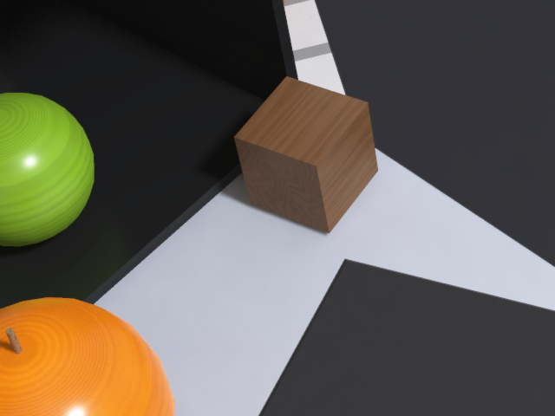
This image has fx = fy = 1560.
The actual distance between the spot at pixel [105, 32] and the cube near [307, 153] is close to 16.2 cm.
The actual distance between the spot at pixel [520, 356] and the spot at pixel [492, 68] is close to 141.1 cm.
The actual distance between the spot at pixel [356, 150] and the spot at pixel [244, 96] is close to 7.7 cm.
